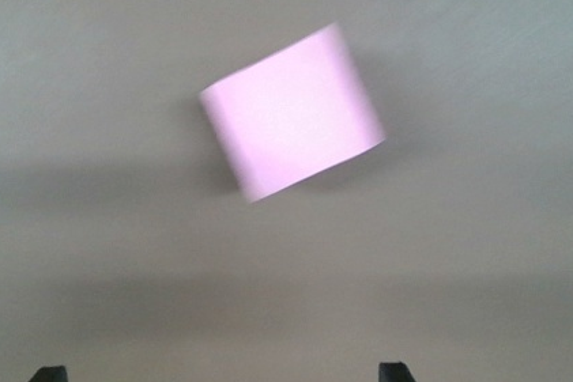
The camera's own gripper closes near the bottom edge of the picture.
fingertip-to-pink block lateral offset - right by 2.6 cm
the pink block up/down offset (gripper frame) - up by 7.9 cm
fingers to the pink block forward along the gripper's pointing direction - 8.6 cm
